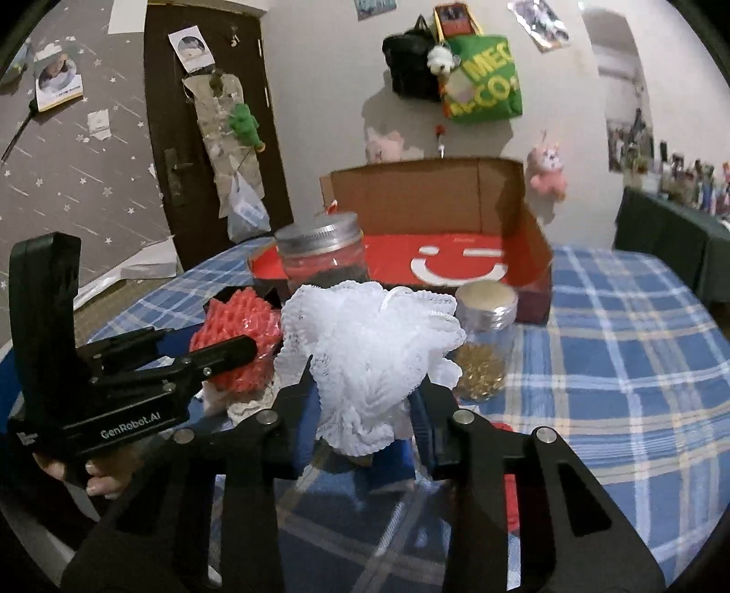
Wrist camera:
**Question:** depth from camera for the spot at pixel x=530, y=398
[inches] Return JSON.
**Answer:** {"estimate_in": 6.5}

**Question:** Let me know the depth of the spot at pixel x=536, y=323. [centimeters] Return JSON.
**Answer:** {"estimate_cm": 23.6}

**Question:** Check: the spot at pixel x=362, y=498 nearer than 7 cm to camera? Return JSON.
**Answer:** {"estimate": false}

